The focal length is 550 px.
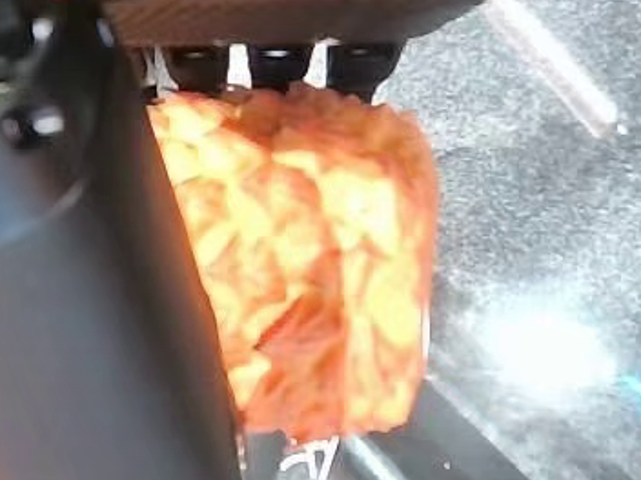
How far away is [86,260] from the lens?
2.00 inches

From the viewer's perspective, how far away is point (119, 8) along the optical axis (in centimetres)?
6.1

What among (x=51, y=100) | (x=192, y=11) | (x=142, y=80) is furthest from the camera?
(x=142, y=80)

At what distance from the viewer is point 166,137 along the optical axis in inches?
3.66

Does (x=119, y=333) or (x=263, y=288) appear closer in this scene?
(x=119, y=333)

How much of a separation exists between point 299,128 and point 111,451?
2.51 inches

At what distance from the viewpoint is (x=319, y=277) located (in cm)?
9.0

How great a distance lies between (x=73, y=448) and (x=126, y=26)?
0.173 ft

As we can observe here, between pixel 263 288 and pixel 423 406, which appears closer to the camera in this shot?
pixel 263 288

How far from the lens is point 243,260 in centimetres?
8.4

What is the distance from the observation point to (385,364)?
0.10 m

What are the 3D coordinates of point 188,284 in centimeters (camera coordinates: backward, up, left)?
(-6.6, -0.6, 1.6)

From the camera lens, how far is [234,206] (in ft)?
0.28

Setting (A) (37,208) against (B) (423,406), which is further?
(B) (423,406)

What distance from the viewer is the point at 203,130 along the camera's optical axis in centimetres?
9.5

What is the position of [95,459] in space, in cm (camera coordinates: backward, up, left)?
(-6.1, -2.5, 2.6)

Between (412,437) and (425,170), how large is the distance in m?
0.10

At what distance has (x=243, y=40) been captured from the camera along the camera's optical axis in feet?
0.27

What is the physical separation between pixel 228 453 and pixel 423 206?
0.05 m

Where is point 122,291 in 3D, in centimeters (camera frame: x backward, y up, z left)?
(-5.5, -0.6, 2.1)

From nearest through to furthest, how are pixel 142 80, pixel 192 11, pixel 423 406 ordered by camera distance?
1. pixel 192 11
2. pixel 142 80
3. pixel 423 406
